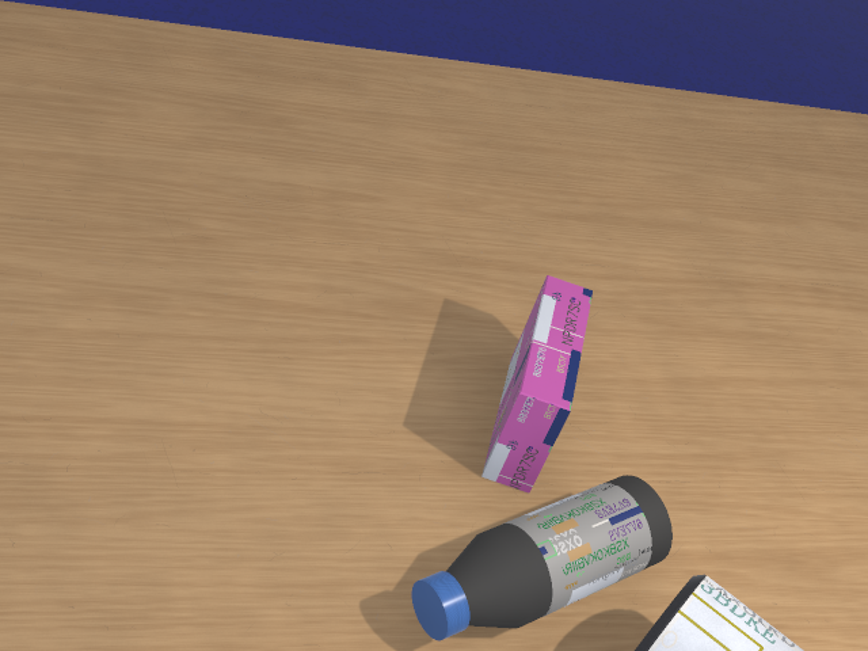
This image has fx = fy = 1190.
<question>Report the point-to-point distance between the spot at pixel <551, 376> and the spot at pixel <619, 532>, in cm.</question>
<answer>9</answer>
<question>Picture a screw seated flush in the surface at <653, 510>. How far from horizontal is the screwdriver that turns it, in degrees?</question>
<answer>71</answer>
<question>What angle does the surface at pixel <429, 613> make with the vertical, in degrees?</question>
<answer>0</answer>
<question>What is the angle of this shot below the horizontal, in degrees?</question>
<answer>43</answer>
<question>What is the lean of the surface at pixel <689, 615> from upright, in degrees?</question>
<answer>77</answer>
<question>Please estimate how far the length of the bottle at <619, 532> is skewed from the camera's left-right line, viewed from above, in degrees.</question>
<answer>33</answer>
